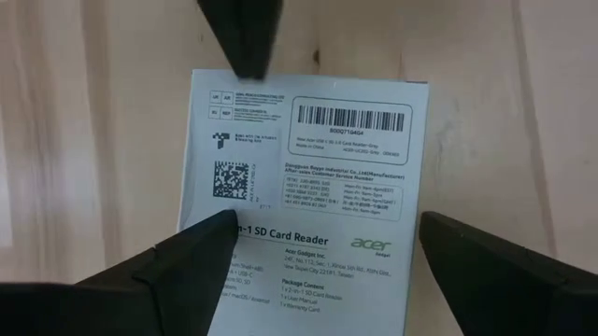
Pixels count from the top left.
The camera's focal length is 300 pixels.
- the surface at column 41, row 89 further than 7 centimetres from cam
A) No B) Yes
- B)
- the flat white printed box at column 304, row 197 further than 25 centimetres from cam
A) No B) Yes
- A)
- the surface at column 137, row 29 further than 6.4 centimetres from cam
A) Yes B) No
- A)
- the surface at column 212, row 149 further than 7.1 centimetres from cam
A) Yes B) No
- A)
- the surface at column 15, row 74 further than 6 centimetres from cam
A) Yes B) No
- A)
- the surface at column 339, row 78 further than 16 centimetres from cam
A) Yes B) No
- B)
